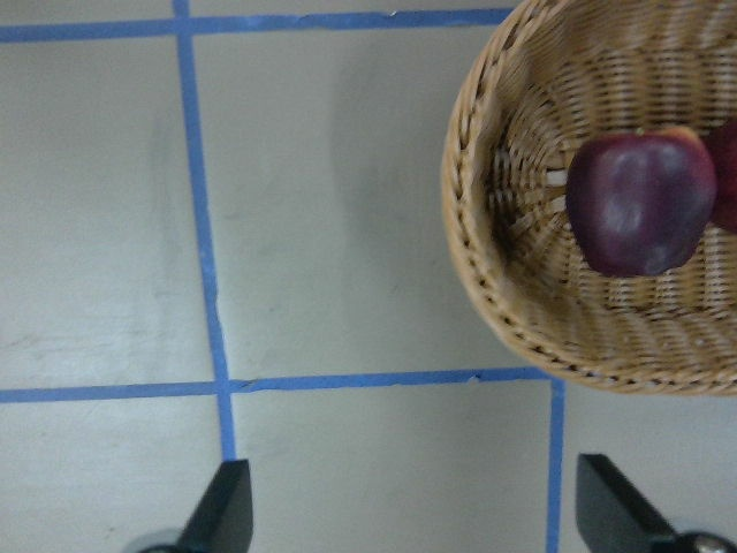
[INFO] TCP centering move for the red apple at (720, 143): 187 mm right, 119 mm up.
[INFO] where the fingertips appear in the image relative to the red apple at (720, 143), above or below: Below.
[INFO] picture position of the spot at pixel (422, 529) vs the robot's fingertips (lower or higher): Lower.
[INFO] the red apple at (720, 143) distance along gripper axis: 160 mm.
